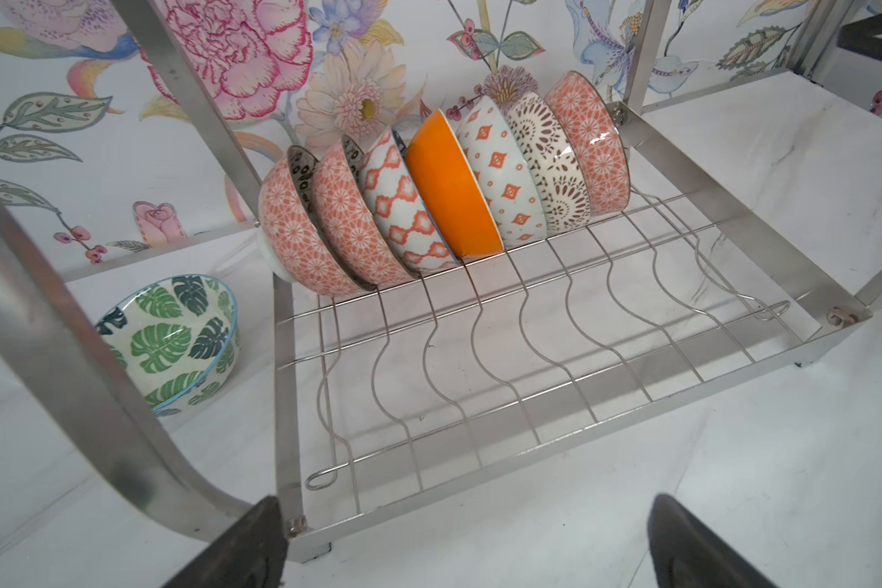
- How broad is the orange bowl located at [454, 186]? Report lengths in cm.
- 4cm.
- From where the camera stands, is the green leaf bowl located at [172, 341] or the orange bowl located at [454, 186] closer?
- The orange bowl.
